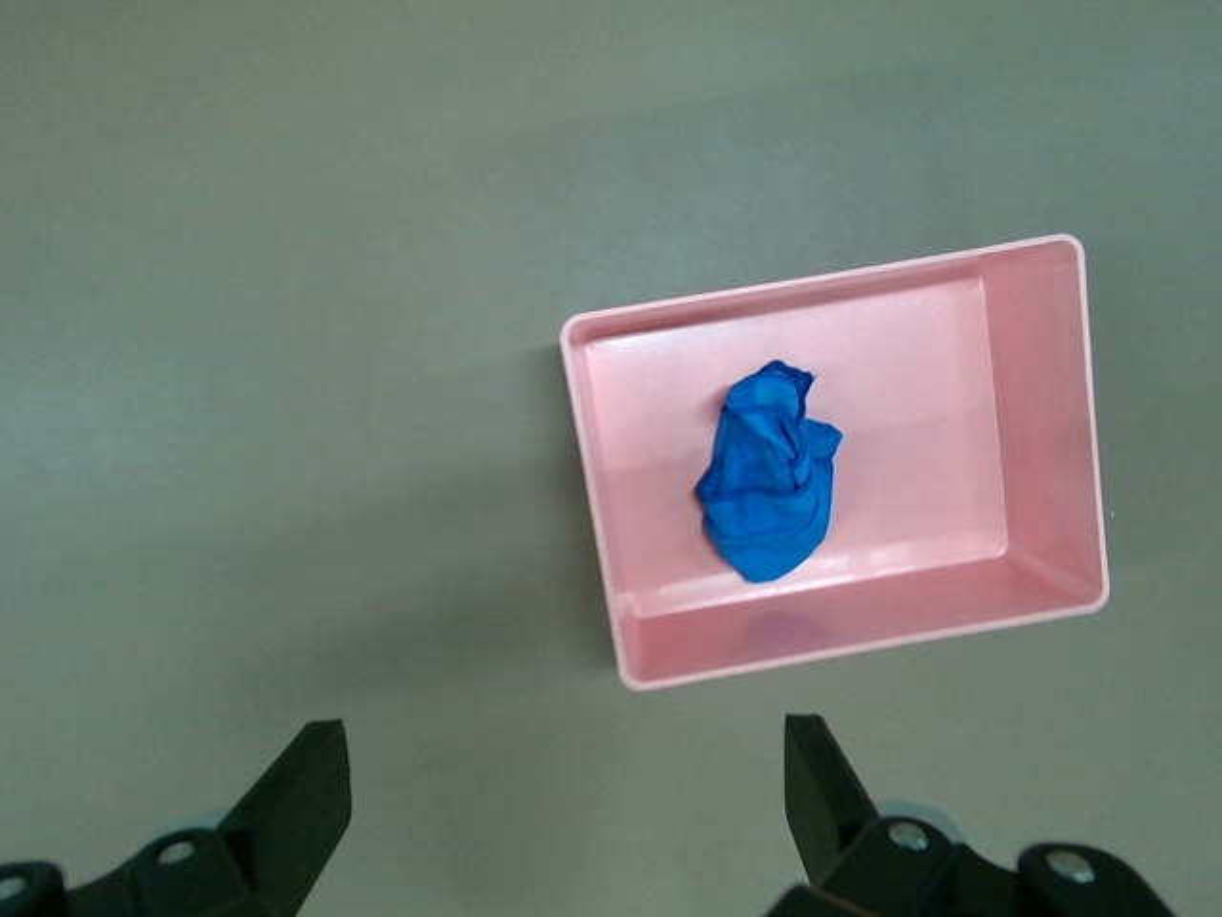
The real width of the blue wad is roughly 0.090 metres.
The image puts the blue wad at a depth of 0.530 metres.
The pink bin appears at a camera distance of 0.493 metres.
At full length, the blue wad measures close to 0.159 metres.
